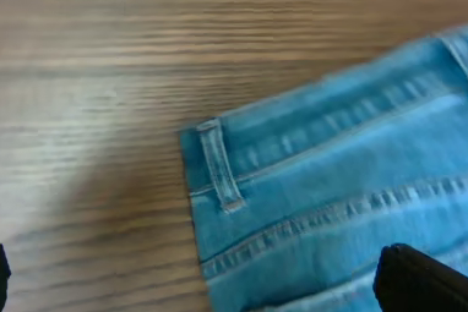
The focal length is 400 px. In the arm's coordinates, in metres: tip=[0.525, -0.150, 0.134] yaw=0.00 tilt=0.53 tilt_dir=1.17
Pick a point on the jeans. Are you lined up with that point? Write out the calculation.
Jeans: pixel (419, 152)
Going straight down, the gripper lands at: (138, 191)
Error right in the image ≈ 0.140 m
Error up in the image ≈ 0.025 m
Image right, in the arm's axes = (cos(yaw), sin(yaw)) = (cos(0.00), sin(0.00)) = (1.000, 0.000)
Image up, in the arm's axes = (-sin(yaw), cos(yaw)) = (0.000, 1.000)
Move = error right * image right + error up * image up = 0.140 * (1.000, 0.000) + 0.025 * (0.000, 1.000) = (0.140, 0.025) m
New position = tip + move = (0.525, -0.150) + (0.140, 0.025) = (0.665, -0.125) m
Distance to move = sqrt(0.140^2 + 0.025^2) = 0.142 m
Lined up (within 0.02 m)? 0.142 >= 0.02, so no
